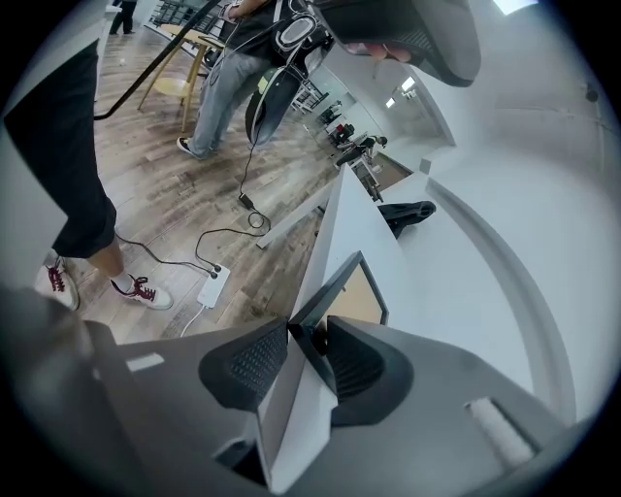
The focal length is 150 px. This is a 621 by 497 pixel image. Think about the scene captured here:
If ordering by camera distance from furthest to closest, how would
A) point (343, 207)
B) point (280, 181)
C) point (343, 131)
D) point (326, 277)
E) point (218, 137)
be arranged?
point (343, 131), point (280, 181), point (218, 137), point (343, 207), point (326, 277)

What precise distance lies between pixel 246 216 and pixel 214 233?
282 millimetres

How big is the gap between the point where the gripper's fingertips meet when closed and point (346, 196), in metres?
0.328

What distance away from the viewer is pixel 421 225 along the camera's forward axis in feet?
4.941

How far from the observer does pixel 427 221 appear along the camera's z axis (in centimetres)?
147.2

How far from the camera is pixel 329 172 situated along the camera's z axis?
118.63 inches

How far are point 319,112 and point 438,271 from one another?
24.229 ft

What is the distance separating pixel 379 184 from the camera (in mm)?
3323

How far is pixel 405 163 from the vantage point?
2907 mm

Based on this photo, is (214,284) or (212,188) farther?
(212,188)

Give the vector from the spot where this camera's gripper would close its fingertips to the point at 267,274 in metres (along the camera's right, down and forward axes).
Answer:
(-0.276, 0.145, 0.855)

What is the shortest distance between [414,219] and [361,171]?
362.4 centimetres

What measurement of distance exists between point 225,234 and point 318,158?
9.353 ft

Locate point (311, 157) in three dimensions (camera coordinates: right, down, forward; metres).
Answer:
(0.058, -1.719, 2.631)

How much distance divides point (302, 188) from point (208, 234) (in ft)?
4.357

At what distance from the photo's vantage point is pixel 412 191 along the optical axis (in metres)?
1.992

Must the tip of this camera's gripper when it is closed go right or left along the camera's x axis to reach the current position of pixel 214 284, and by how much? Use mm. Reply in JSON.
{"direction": "left", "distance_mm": 492}

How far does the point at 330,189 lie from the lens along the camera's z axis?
0.712m

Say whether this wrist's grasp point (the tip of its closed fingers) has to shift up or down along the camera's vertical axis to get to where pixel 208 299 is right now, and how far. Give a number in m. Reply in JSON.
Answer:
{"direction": "down", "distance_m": 0.221}

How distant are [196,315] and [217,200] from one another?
73.0 cm

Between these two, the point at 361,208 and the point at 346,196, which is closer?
the point at 346,196

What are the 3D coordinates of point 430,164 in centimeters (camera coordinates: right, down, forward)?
(187.1, -124.3, 170.4)

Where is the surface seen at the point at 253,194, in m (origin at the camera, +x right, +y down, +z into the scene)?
(-0.467, -0.427, 1.158)

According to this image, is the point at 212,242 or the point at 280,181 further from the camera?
the point at 280,181

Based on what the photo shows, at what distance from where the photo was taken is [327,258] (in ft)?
0.566

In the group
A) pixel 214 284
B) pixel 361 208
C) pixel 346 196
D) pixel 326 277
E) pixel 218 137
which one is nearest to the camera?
pixel 326 277

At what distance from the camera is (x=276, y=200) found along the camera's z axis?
4.409ft
